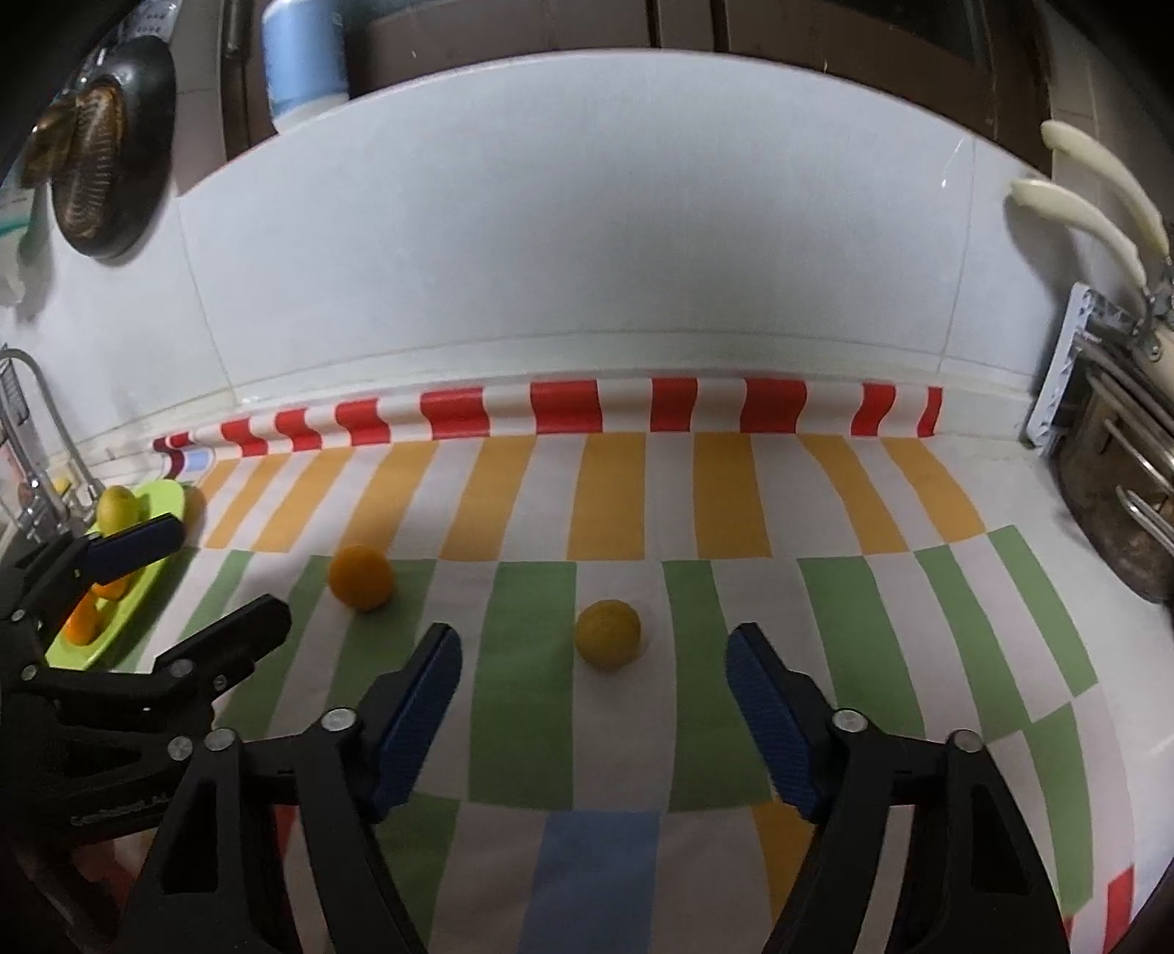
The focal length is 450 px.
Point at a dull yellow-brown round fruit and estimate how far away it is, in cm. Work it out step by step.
Pixel: (609, 624)
Endpoints: (574, 635), (640, 635)
Size in the image = 640 - 574 = 66 px
Physical size ~ 2.5 cm
Distance from the camera = focal length * physical size / size in the image = 450 * 2.5 / 66 = 17.0 cm
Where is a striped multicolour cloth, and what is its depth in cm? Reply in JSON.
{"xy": [580, 809], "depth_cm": 12.9}
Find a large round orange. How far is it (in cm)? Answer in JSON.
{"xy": [360, 574], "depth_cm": 18.2}
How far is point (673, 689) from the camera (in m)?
0.16
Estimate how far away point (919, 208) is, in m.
0.19
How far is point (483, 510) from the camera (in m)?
0.24
